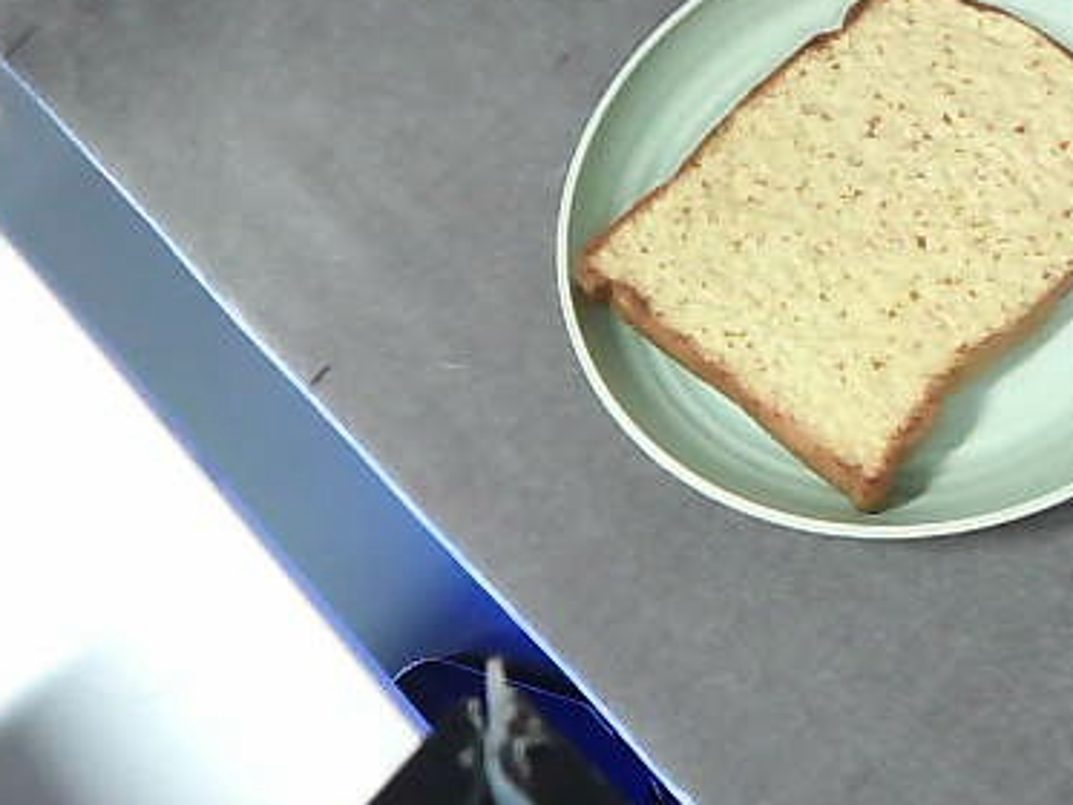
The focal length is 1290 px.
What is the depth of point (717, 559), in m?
0.387
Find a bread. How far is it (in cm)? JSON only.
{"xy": [890, 211], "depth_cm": 38.2}
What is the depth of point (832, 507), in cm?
37.3
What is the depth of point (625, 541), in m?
0.398
